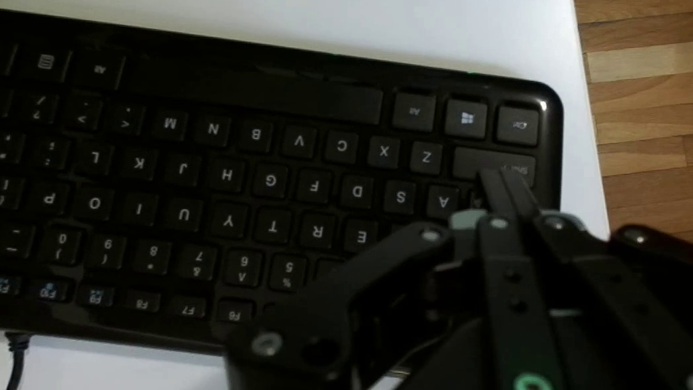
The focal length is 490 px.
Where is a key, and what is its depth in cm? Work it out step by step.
Position in the image: (244, 261)
Opposite edges: (225, 265), (260, 270)
Size in pixels = √((260 − 225)² + (270 − 265)²) = 35 px
Physical size ≈ 1.5 cm
Depth = focal length × physical size / size in pixels = 490 × 1.5 / 35 = 21.0 cm
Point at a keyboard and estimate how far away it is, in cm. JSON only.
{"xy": [203, 162], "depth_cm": 21.4}
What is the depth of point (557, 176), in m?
0.221
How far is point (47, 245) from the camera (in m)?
0.204
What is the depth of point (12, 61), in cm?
21.6
